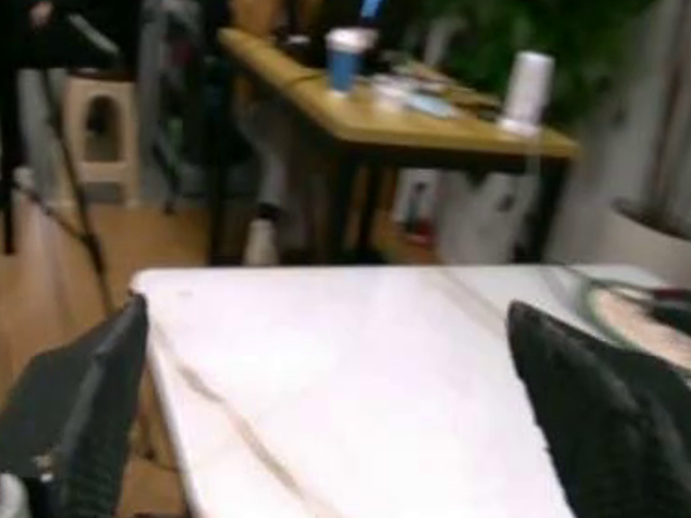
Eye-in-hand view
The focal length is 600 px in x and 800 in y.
1. Please tell me the depth of pixel <603, 63> as seen from the camera. Roughly is fine.
2.7 m from the camera.
2. Which would the camera see as farther away: pixel <209, 474> or pixel <408, 150>?
That's pixel <408, 150>.
3. Now determine: pixel <358, 286> or pixel <304, 188>, which is farther from the camera?
Pixel <304, 188> is the farther one.
4. Guess how far pixel <491, 227> is from the lens. Roughly is fine.
Estimated at 2.9 m.
5. From this vantage point, how far off is pixel <690, 227>? Roughly is fine.
I'd estimate 2.4 m.
6. Length of the straight line joining pixel <304, 188> and pixel <209, 474>? Roughly is fine.
~1.9 m
